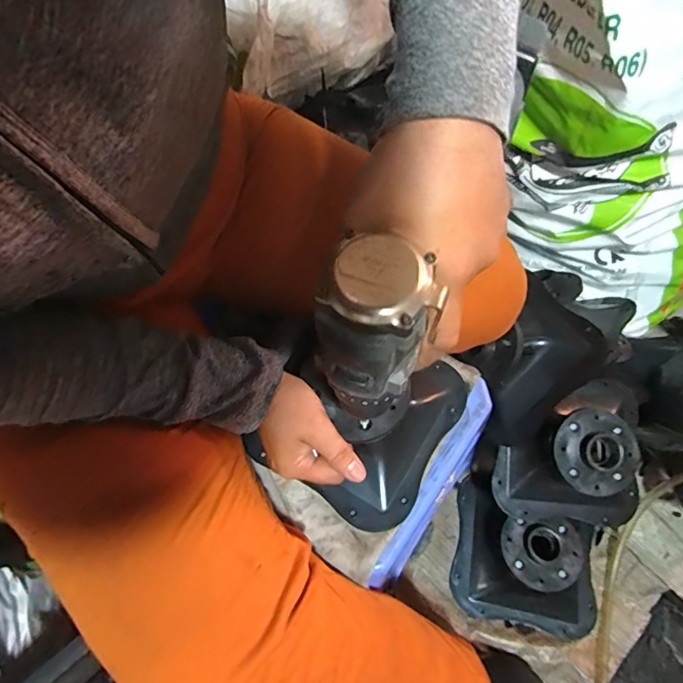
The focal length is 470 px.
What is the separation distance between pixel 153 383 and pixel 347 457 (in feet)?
0.529

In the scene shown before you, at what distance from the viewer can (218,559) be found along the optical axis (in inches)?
12.45

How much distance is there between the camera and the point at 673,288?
659 millimetres

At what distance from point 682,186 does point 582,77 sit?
18.7 centimetres

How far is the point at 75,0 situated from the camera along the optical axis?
0.553 feet

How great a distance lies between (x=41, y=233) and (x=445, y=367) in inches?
15.03

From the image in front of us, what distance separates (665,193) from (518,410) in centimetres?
29.1

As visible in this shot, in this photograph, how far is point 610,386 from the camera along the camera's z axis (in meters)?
0.623

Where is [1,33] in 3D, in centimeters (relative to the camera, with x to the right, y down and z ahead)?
(-12.1, -11.0, 16.6)

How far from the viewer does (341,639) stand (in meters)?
0.353

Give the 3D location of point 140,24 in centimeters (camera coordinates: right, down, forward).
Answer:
(-7.8, -12.3, 18.1)

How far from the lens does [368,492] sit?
43.1cm

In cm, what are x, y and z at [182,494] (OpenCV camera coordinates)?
(-11.2, 10.9, 33.1)

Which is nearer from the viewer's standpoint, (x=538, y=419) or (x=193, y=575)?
(x=193, y=575)

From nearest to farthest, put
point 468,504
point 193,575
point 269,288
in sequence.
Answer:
point 193,575
point 269,288
point 468,504

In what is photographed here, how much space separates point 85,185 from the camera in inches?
7.47

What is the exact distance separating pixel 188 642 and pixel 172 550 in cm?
5.4

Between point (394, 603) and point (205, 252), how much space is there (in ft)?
1.251

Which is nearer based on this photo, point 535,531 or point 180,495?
point 180,495

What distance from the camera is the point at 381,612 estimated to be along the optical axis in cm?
40.1

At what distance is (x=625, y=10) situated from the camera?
0.344m

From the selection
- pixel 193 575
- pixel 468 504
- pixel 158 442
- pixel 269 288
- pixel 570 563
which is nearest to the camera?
pixel 193 575
